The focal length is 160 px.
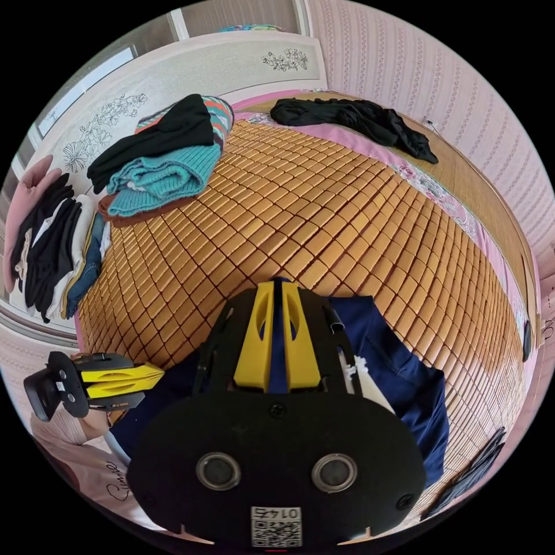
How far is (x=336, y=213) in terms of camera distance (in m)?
0.23

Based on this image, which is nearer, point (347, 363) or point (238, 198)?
point (347, 363)

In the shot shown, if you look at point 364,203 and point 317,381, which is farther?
point 364,203

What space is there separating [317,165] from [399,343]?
1.162 feet

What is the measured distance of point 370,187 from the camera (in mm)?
250

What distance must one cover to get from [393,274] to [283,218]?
0.607 feet

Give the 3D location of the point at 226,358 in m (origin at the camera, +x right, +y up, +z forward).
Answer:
(-0.023, -0.034, 0.065)

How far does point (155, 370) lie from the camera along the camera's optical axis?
159 millimetres

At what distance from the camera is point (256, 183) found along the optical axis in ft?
0.92

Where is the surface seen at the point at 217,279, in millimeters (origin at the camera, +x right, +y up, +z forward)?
(-86, 3, 219)

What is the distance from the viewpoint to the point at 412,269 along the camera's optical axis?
0.20 metres

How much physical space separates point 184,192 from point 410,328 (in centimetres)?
40.7

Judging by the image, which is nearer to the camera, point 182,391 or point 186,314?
point 182,391

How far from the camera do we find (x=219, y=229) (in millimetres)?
248

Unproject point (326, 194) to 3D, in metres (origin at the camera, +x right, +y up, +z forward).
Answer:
(0.083, 0.150, 0.250)

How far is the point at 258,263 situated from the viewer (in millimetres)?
218

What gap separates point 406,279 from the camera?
0.640 ft

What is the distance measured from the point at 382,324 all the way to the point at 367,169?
1.039ft

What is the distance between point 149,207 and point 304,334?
0.34 meters

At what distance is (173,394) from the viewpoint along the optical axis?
15.3 centimetres

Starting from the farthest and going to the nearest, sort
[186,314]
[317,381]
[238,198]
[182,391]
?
[238,198], [186,314], [182,391], [317,381]

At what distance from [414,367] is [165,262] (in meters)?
0.41

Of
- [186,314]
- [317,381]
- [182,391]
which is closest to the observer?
[317,381]
